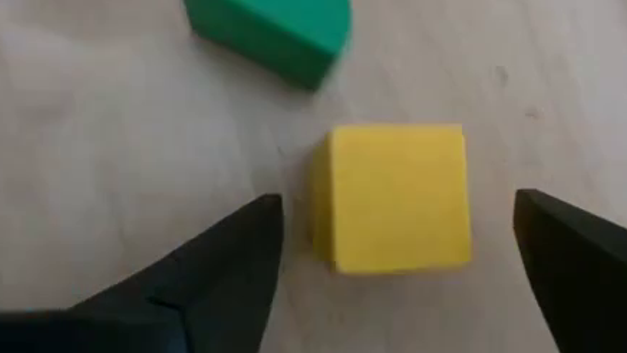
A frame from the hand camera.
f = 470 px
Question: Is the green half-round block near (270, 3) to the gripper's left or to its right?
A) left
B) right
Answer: A

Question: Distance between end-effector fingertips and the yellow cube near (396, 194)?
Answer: 1.5 centimeters

